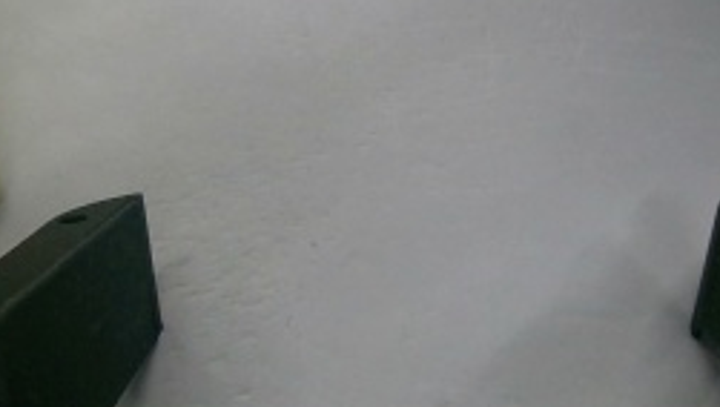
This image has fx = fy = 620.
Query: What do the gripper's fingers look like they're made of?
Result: Dark, matte plastic or similar
Query: How far from the camera would you say the spot near <423, 331> is in cm?
Result: 10.0 centimeters
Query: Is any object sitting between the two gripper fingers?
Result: No, nothing but bare surface
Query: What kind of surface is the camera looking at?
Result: It is a plain, pale grey or whitish surface with faint wrinkles or texture.
